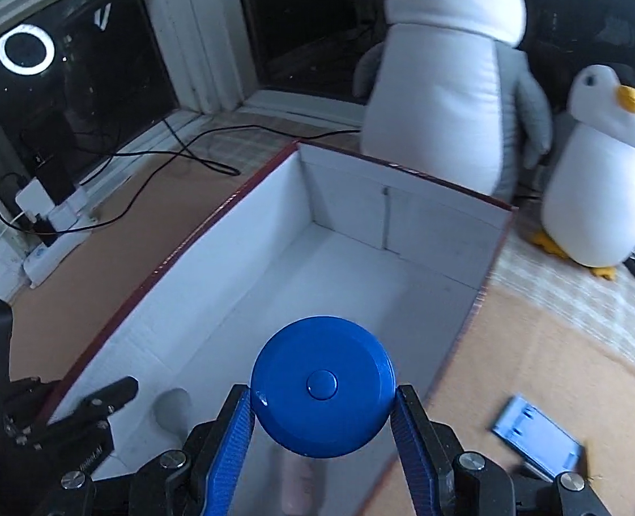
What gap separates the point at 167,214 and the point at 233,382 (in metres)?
0.254

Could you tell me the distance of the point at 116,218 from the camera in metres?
0.434

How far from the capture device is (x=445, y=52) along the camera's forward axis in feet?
0.812

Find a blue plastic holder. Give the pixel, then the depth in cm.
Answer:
[538, 434], 20.0 cm

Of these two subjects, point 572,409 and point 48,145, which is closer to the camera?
point 572,409

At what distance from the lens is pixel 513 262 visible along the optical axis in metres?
0.312

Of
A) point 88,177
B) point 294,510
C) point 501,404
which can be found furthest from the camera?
point 88,177

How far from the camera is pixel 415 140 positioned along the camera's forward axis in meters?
0.307

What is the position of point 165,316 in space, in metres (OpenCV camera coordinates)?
(-0.111, 0.040, 0.235)

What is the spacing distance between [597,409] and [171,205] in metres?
0.521

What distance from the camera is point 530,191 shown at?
0.374m

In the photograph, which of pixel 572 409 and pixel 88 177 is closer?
pixel 572 409

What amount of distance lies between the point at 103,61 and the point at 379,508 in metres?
0.677

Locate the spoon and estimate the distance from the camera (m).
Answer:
(174, 408), 0.247 m

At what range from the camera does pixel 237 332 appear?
0.293 metres

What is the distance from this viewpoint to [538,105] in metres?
0.253

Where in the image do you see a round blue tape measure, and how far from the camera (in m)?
(323,387), 0.112 m

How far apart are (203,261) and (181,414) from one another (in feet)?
0.402

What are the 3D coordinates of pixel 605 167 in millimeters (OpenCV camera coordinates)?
(248, -89, 220)

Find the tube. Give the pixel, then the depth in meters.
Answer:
(297,482), 0.199 meters

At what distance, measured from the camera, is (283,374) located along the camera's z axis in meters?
0.116
